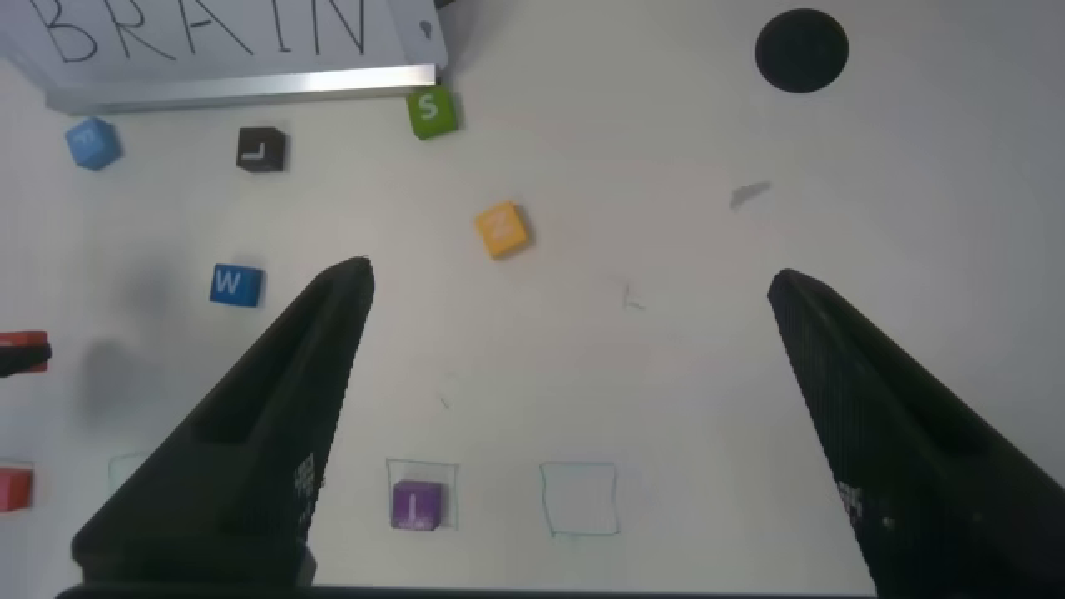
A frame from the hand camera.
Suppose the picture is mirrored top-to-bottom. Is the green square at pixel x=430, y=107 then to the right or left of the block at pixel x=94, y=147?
right

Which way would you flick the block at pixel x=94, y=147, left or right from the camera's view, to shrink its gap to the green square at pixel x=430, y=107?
right

